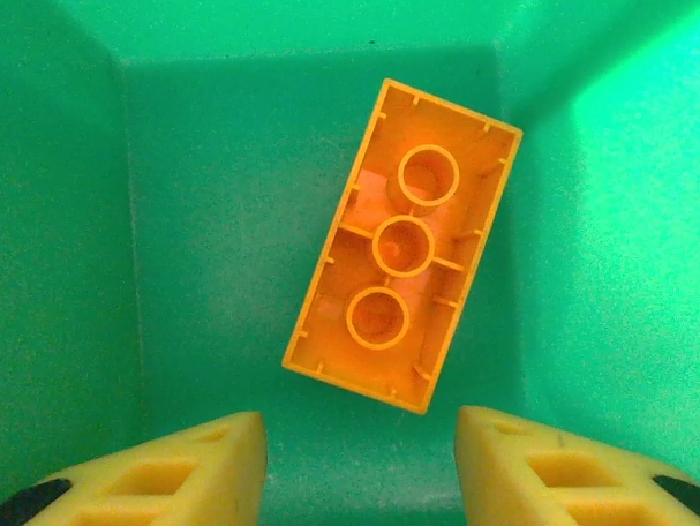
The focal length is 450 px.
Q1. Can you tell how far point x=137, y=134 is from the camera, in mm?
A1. 120 millimeters.

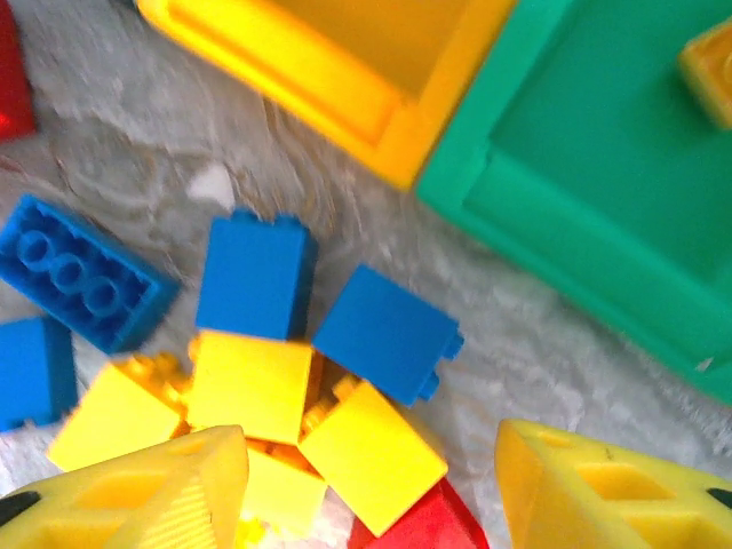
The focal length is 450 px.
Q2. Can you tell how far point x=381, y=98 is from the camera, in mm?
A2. 137 millimeters.

